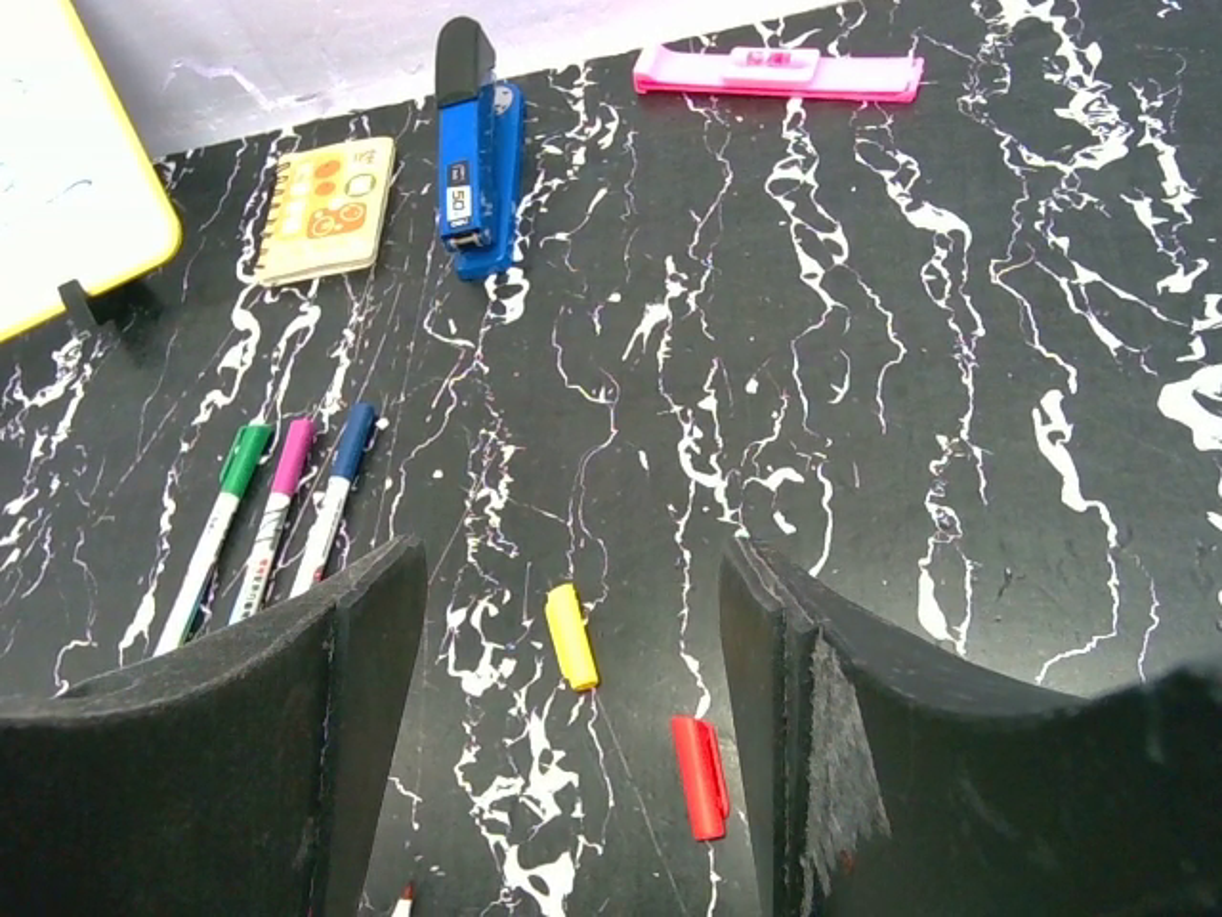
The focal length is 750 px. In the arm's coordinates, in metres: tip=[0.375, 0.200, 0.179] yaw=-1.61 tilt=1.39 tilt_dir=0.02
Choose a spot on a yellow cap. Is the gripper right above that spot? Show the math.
Yellow cap: pixel (566, 625)
Where the gripper would land: (709, 702)
Error right in the image ≈ -0.054 m
Error up in the image ≈ 0.031 m
Image right, in the arm's axes = (cos(yaw), sin(yaw)) = (cos(-1.61), sin(-1.61)) = (-0.039, -0.999)
Image up, in the arm's axes = (-sin(yaw), cos(yaw)) = (0.999, -0.039)
Move = error right × image right + error up × image up = -0.054 × (-0.039, -0.999) + 0.031 × (0.999, -0.039) = (0.033, 0.053) m
Target = tip + move = (0.375, 0.200) + (0.033, 0.053) = (0.408, 0.253) m
Length of the move = √(0.033² + 0.053²) = 0.062 m
Lined up (within 0.02 m)? 0.062 ≥ 0.02, so no
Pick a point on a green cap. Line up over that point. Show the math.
Green cap: pixel (249, 447)
Where the gripper would land: (709, 702)
Error right in the image ≈ -0.230 m
Error up in the image ≈ 0.140 m
Image right, in the arm's axes = (cos(yaw), sin(yaw)) = (cos(-1.61), sin(-1.61)) = (-0.039, -0.999)
Image up, in the arm's axes = (-sin(yaw), cos(yaw)) = (0.999, -0.039)
Move = error right × image right + error up × image up = -0.230 × (-0.039, -0.999) + 0.140 × (0.999, -0.039) = (0.149, 0.224) m
Target = tip + move = (0.375, 0.200) + (0.149, 0.224) = (0.524, 0.424) m
Length of the move = √(0.149² + 0.224²) = 0.269 m
Lined up before the move (within 0.02 m)? 0.269 ≥ 0.02, so no
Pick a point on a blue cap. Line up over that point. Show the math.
Blue cap: pixel (363, 415)
Where the gripper would land: (709, 702)
Error right in the image ≈ -0.164 m
Error up in the image ≈ 0.149 m
Image right, in the arm's axes = (cos(yaw), sin(yaw)) = (cos(-1.61), sin(-1.61)) = (-0.039, -0.999)
Image up, in the arm's axes = (-sin(yaw), cos(yaw)) = (0.999, -0.039)
Move = error right × image right + error up × image up = -0.164 × (-0.039, -0.999) + 0.149 × (0.999, -0.039) = (0.155, 0.158) m
Target = tip + move = (0.375, 0.200) + (0.155, 0.158) = (0.530, 0.358) m
Length of the move = √(0.155² + 0.158²) = 0.221 m
Lined up before the move (within 0.02 m)? 0.221 ≥ 0.02, so no
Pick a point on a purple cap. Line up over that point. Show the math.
Purple cap: pixel (298, 440)
Where the gripper would land: (709, 702)
Error right in the image ≈ -0.200 m
Error up in the image ≈ 0.139 m
Image right, in the arm's axes = (cos(yaw), sin(yaw)) = (cos(-1.61), sin(-1.61)) = (-0.039, -0.999)
Image up, in the arm's axes = (-sin(yaw), cos(yaw)) = (0.999, -0.039)
Move = error right × image right + error up × image up = -0.200 × (-0.039, -0.999) + 0.139 × (0.999, -0.039) = (0.147, 0.194) m
Target = tip + move = (0.375, 0.200) + (0.147, 0.194) = (0.522, 0.394) m
Length of the move = √(0.147² + 0.194²) = 0.243 m
Lined up before the move (within 0.02 m)? 0.243 ≥ 0.02, so no
